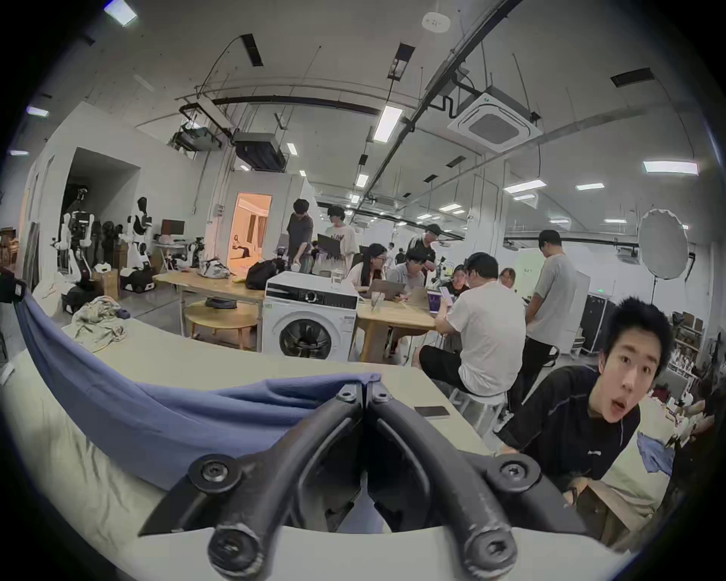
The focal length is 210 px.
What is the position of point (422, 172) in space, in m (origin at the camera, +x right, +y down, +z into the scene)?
(2.455, -4.854, 7.744)

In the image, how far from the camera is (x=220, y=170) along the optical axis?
4.424 metres

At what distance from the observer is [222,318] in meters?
1.489

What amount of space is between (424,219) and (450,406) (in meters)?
8.641

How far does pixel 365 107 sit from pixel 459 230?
6.357 m

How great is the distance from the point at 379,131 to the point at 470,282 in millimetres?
3496

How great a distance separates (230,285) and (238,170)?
5.784 metres

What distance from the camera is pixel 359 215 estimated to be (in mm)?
8181

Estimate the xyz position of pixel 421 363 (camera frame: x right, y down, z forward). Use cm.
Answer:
(38.4, 47.6, 132.8)

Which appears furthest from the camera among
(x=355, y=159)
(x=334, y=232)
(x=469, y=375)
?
(x=355, y=159)

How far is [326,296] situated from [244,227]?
6.201 metres

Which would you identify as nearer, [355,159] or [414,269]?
[414,269]

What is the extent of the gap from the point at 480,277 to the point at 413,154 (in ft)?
23.972

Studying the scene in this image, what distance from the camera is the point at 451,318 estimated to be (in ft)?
3.745

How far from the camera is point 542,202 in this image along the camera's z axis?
5654 millimetres

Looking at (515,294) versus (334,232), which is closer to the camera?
(515,294)

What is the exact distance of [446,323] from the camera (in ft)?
3.976

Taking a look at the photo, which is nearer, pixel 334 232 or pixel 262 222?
pixel 334 232

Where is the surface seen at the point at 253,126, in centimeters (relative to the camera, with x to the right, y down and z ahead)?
(-321.8, -482.8, 456.1)

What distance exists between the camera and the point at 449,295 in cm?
172.9

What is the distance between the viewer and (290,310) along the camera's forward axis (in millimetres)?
1266

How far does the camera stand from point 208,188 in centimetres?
437.9

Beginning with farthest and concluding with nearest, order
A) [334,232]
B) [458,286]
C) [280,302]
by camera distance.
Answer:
1. [334,232]
2. [458,286]
3. [280,302]
